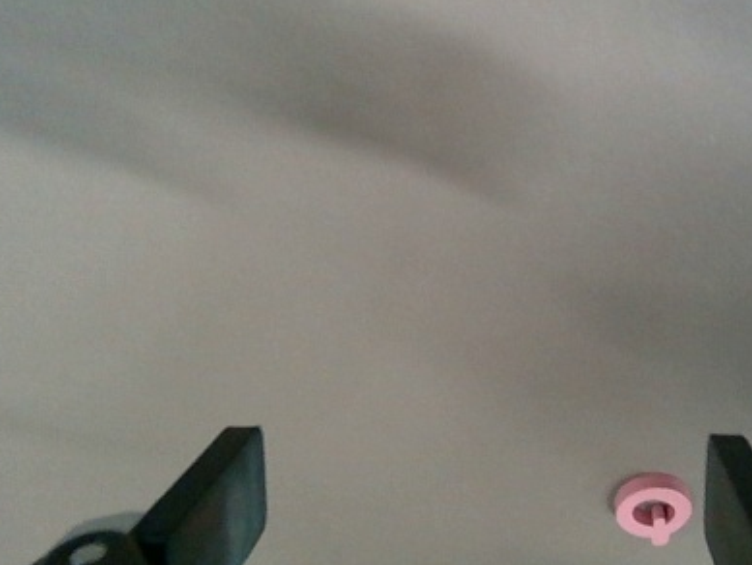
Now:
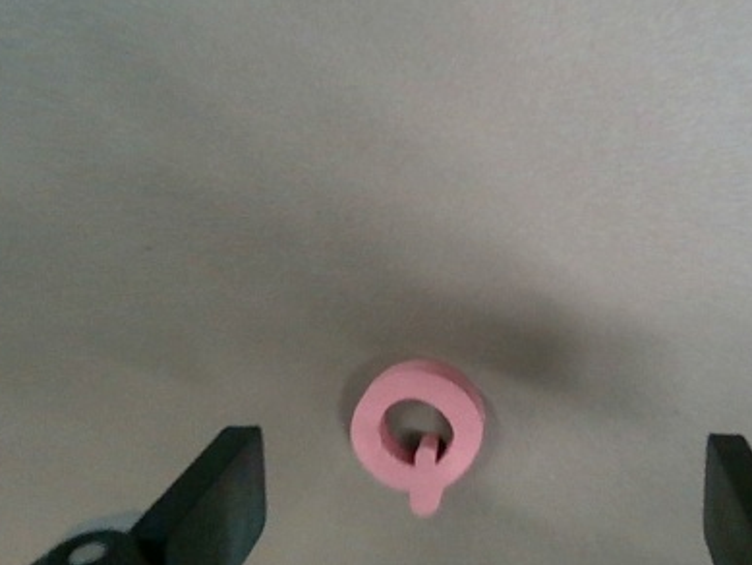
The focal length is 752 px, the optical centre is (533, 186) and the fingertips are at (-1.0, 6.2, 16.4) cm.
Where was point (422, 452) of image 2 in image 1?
[657, 520]
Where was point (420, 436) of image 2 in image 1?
[652, 510]
